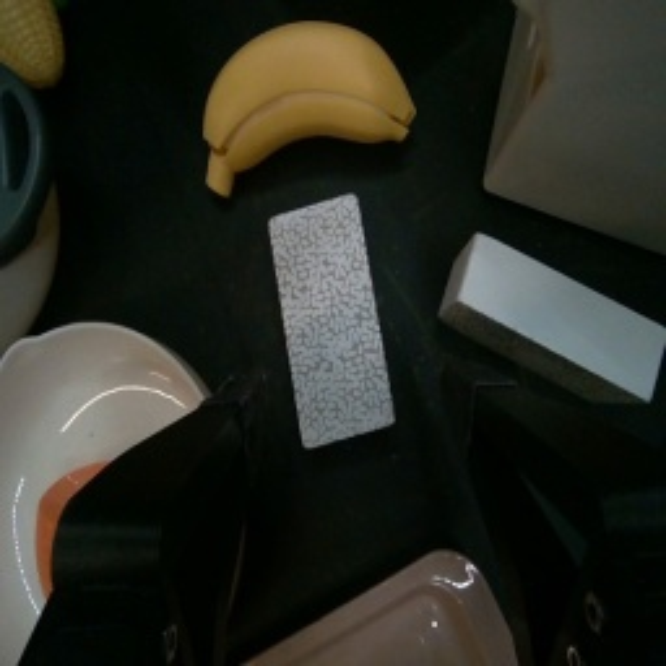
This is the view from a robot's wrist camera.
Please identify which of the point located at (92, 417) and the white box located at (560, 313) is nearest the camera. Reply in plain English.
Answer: It's the white box.
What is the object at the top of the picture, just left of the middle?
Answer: It is a small bunch of bananas.
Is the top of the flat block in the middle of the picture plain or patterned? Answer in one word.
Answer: Patterned
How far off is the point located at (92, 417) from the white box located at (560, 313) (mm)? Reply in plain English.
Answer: I get 193 mm.
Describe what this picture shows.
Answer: A gripper is over a dark surface with several items on it, including fruit, blocks, a bowl and a tray.
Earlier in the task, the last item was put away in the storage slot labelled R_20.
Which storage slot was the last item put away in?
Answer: The last item was put away in slot R_20.
